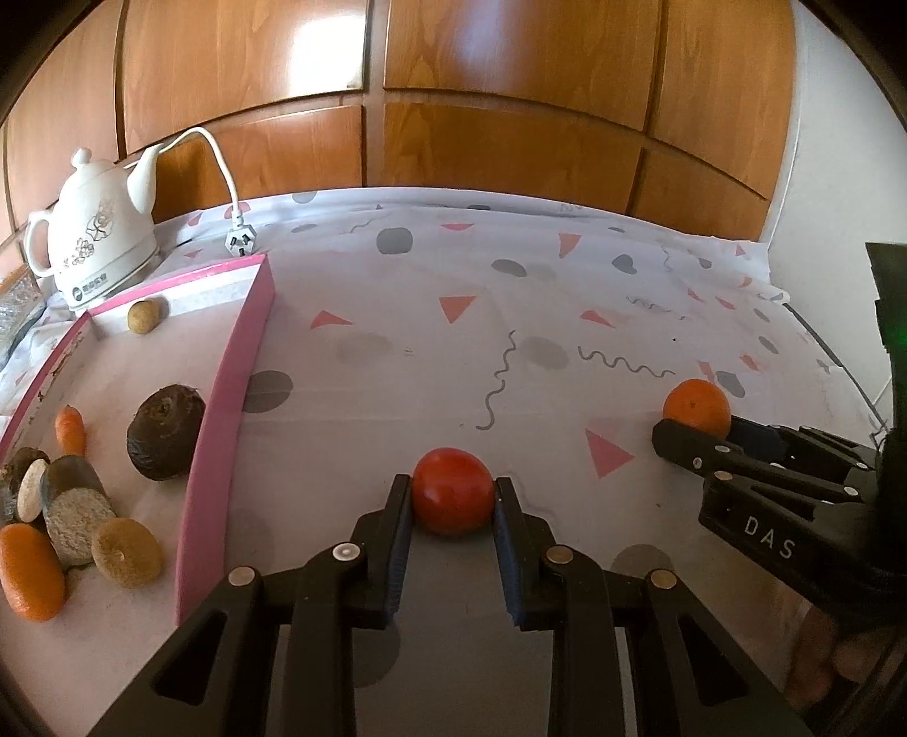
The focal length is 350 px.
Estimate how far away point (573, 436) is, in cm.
15.2
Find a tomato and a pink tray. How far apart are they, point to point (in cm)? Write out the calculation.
Tomato: at (451, 491), depth ≈ 10.4 cm
Pink tray: at (226, 409), depth ≈ 11.6 cm
Gap in the image plane ≈ 9.1 cm
Depth gap = 11.6 − 10.4 = 1.2 cm
Total distance = √(gap in the image plane² + depth gap²) = √(9.1² + 1.2²) = 9.2 cm
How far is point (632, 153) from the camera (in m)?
0.365
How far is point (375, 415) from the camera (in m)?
0.150
